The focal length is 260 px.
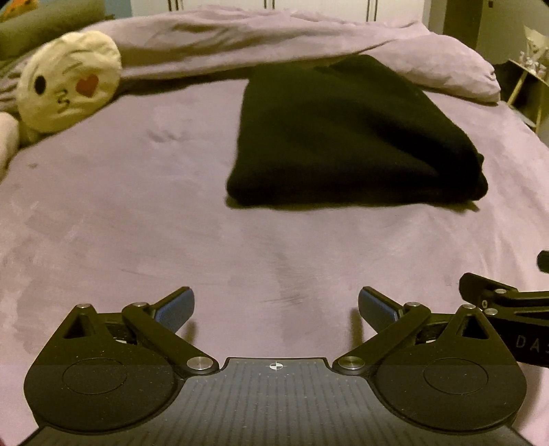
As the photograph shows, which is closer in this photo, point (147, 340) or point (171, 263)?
point (147, 340)

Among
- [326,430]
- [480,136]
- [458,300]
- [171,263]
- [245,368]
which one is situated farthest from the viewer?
[480,136]

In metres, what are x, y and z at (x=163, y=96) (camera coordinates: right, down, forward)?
(-0.244, -0.283, 0.449)

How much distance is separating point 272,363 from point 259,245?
0.127m

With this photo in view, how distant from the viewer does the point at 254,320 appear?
0.488 feet

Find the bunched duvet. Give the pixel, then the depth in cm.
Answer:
(309, 38), 45.1 cm

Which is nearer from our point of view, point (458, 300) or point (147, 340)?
point (147, 340)

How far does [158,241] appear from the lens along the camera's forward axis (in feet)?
0.638

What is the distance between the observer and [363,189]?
206 millimetres

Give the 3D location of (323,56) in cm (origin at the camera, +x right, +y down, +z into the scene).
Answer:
(9.8, -37.3, 45.1)

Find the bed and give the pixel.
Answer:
(137,206)

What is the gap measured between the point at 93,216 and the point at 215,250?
5.93 inches

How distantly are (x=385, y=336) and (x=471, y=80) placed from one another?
0.678 m

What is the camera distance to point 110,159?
28.3 centimetres

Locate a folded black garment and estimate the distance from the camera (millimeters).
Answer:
[343, 137], 194 millimeters

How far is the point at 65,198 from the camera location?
225 millimetres

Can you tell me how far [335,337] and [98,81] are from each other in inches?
25.45

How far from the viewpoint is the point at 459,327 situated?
0.220 feet

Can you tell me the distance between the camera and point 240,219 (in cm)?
20.8

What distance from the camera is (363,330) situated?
139 millimetres
